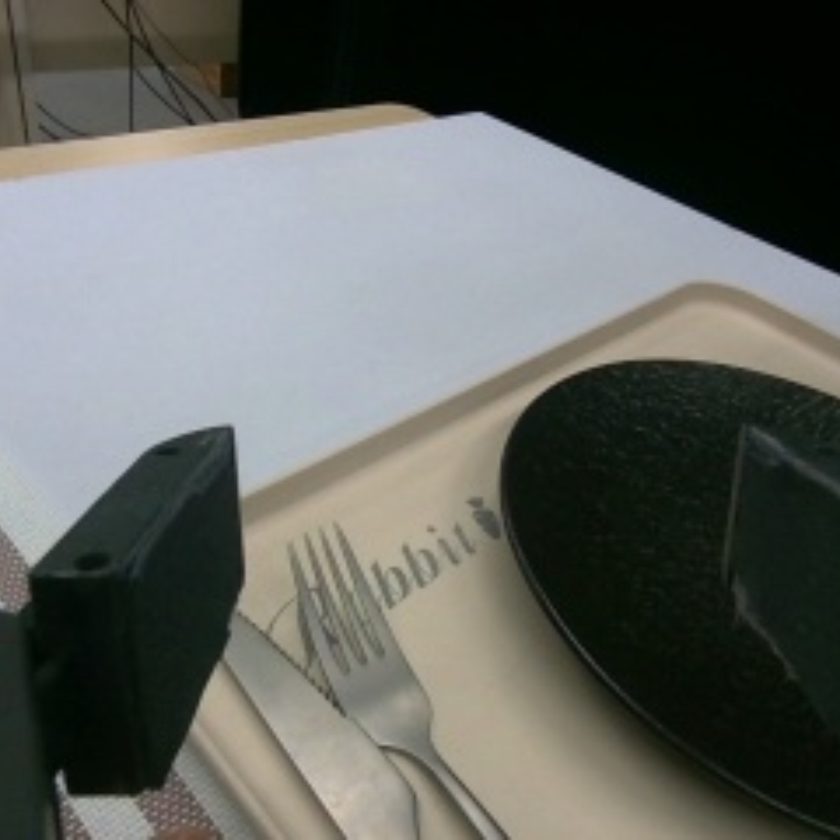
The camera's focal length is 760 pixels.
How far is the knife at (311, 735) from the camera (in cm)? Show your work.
Physical span ≈ 1.7 cm
Edge pixels: (288, 753), (341, 714)
Span in the image = √((341 - 288)² + (753 - 714)²) = 66 px
Depth = focal length · physical span / span in the image = 760 · 1.7 / 66 = 19.6 cm
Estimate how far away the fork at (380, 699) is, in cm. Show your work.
Physical span ≈ 2.2 cm
Edge pixels: (350, 716), (418, 679)
Span in the image = √((418 - 350)² + (716 - 679)²) = 77 px
Depth = focal length · physical span / span in the image = 760 · 2.2 / 77 = 21.7 cm
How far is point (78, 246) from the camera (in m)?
0.378
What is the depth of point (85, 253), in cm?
37.5
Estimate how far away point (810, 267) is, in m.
0.522
